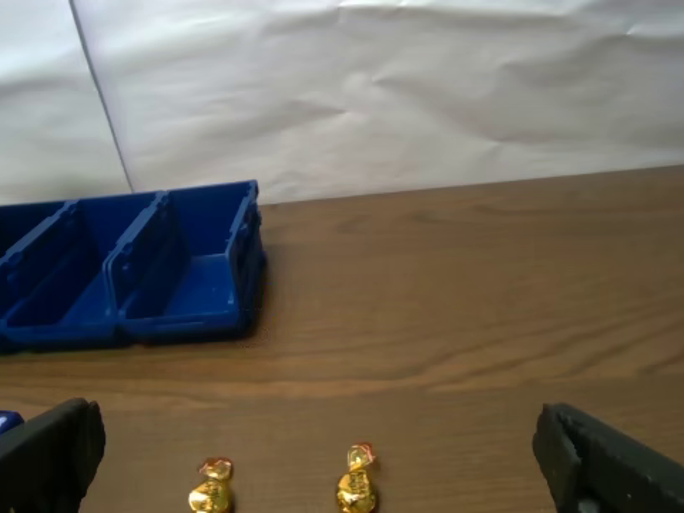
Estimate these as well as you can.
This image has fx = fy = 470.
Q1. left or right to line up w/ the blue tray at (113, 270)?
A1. Left, no doubt.

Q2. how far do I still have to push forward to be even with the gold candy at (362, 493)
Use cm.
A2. Approximately 8.9 centimetres.

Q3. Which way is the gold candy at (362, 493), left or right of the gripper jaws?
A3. Right.

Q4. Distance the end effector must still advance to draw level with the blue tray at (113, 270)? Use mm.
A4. About 242 millimetres.

